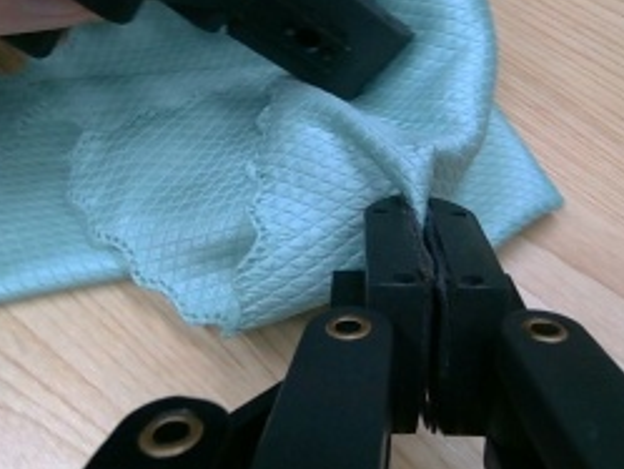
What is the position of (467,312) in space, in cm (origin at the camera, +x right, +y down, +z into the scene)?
(2.1, 1.1, 7.2)

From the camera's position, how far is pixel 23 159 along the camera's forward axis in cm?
14.4

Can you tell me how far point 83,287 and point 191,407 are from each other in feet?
0.257

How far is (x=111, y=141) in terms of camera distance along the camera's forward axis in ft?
0.444

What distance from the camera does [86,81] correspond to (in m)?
0.152

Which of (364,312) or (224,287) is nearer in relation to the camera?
(364,312)

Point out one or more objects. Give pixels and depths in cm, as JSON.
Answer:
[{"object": "teal quilted microfibre cloth", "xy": [219, 176], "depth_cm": 12.5}]

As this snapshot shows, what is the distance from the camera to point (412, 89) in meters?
0.119

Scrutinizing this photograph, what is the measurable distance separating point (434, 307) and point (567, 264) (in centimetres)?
6.4

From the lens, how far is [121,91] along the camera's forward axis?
0.149m

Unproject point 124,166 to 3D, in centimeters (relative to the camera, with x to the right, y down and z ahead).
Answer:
(-4.2, -1.6, 12.9)

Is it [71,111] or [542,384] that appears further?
[71,111]

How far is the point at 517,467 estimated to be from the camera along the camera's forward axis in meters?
0.067

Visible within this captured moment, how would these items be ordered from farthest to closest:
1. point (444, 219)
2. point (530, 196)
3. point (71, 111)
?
point (71, 111) > point (530, 196) > point (444, 219)

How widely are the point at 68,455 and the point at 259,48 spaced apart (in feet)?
0.289

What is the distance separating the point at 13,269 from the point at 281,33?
0.270 ft

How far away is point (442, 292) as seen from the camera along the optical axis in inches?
3.01

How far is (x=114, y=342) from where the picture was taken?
12.4 centimetres
